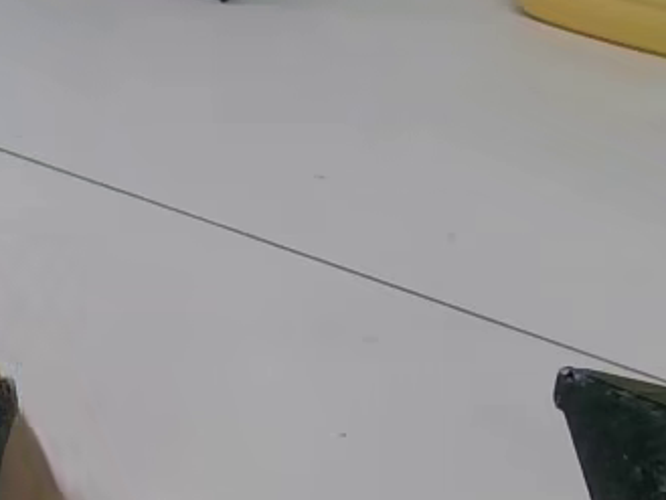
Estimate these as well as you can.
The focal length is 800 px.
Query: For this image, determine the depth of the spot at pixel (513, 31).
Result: Depth: 51.2 cm.
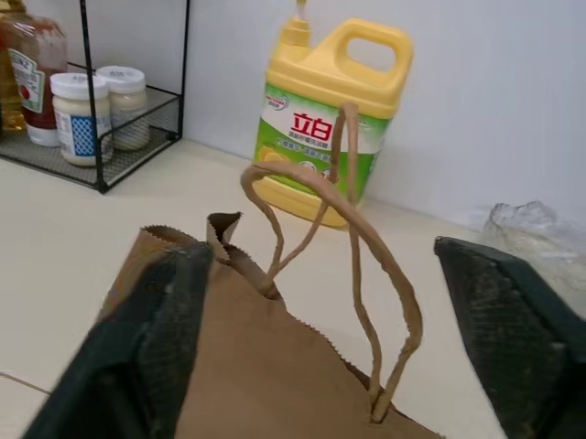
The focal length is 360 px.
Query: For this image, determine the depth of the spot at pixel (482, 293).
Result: Depth: 7.9 cm.
